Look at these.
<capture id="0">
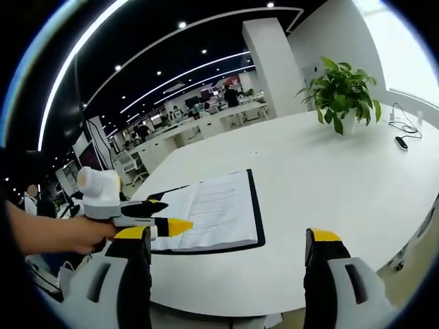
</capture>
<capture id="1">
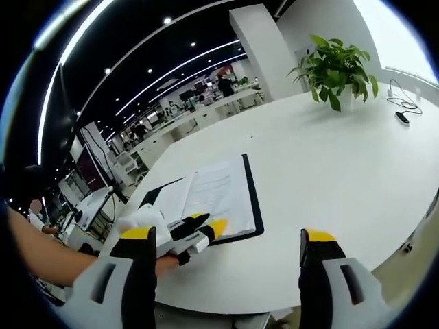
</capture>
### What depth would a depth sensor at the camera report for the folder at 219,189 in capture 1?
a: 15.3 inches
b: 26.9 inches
a

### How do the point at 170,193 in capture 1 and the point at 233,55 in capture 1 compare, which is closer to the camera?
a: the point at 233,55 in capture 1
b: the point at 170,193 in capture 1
b

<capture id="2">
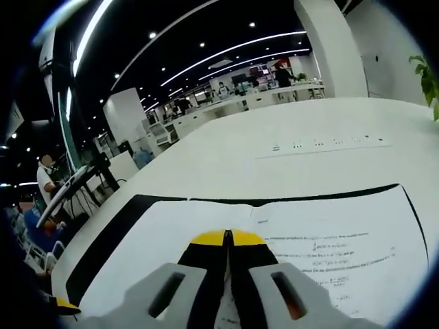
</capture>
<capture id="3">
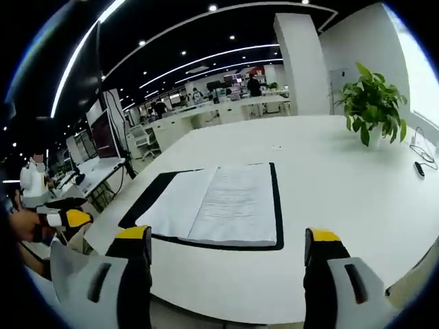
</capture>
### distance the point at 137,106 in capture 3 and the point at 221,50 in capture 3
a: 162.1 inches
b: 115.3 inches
a

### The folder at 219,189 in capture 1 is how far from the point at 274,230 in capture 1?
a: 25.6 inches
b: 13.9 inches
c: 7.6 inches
c

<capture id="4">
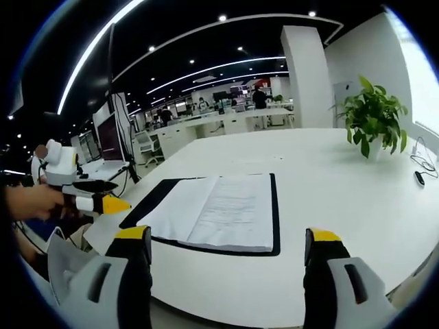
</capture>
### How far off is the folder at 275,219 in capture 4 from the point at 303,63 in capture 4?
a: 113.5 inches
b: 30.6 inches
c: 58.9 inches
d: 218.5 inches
a

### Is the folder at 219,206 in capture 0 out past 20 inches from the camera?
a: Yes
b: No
b

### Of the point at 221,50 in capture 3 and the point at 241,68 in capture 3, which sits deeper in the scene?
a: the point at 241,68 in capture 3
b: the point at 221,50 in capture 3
a

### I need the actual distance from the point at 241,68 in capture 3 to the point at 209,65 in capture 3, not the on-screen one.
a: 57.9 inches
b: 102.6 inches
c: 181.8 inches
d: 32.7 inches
a

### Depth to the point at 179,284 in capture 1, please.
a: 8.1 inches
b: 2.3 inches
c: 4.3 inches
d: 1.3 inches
a

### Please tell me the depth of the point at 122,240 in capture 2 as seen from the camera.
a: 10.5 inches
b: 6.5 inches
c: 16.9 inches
b

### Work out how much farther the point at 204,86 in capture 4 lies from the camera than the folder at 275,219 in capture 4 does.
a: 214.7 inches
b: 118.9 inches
a

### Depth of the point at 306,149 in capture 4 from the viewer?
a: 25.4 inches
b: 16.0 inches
a

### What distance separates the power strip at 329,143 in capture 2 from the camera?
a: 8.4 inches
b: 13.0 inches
a

